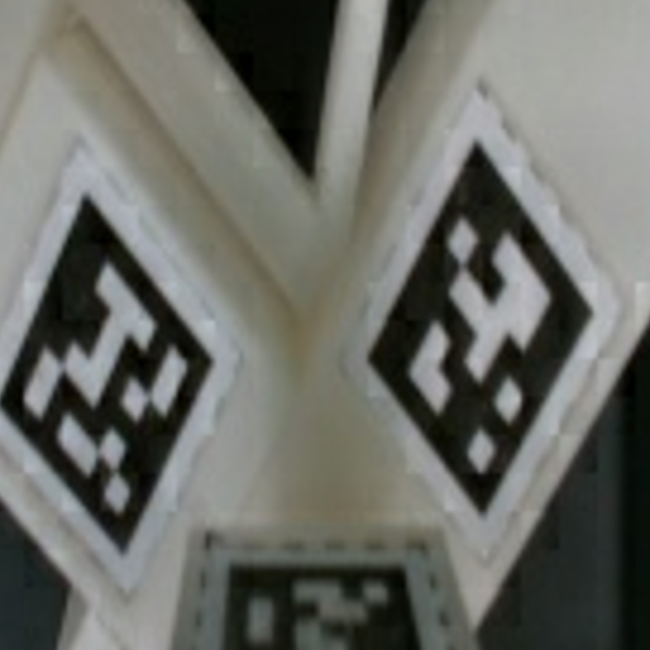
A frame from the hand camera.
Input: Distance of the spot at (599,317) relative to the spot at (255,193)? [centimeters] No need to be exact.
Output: 4 centimeters
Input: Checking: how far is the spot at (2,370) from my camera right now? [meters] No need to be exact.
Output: 0.09 meters
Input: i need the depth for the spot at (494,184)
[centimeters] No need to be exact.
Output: 9 centimeters
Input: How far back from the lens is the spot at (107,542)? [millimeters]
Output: 98 millimeters
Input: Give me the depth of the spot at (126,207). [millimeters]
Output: 91 millimeters
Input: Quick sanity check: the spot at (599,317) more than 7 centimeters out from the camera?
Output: yes
